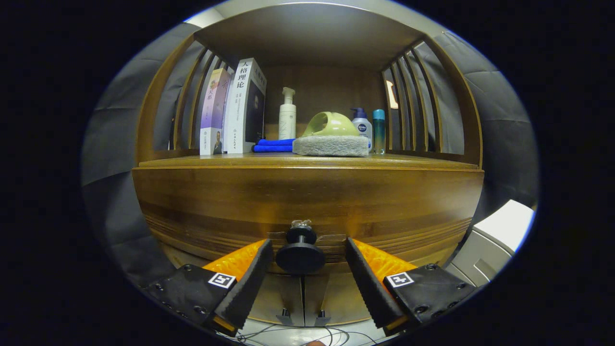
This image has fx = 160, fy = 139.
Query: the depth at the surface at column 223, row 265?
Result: Around 8.4 cm.
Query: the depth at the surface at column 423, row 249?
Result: Around 15.0 cm.
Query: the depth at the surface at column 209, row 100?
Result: Around 24.4 cm.
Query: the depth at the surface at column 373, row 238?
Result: Around 14.5 cm.
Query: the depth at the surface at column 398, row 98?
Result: Around 36.0 cm.
